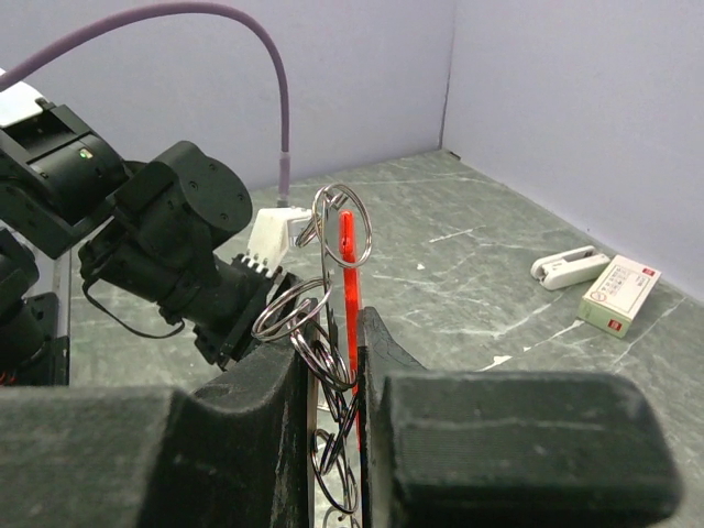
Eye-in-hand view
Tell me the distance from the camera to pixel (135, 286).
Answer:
The distance between the lens and pixel (135, 286) is 315 mm.
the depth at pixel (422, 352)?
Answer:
The camera sees pixel (422, 352) at a depth of 477 mm.
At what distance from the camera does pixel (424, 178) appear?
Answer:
The depth of pixel (424, 178) is 823 mm.
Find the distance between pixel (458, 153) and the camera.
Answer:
From the viewpoint of this photo, pixel (458, 153) is 919 mm away.
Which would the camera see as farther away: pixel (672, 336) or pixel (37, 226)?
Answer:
Of the pair pixel (672, 336) and pixel (37, 226), the one farther out is pixel (672, 336).
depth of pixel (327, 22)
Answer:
The distance between the camera and pixel (327, 22) comes out to 707 mm.
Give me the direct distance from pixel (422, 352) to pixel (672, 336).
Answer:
The distance from pixel (422, 352) to pixel (672, 336) is 296 mm.
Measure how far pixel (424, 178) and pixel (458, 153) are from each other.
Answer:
Measured in 3D, the distance from pixel (424, 178) to pixel (458, 153) is 149 mm.
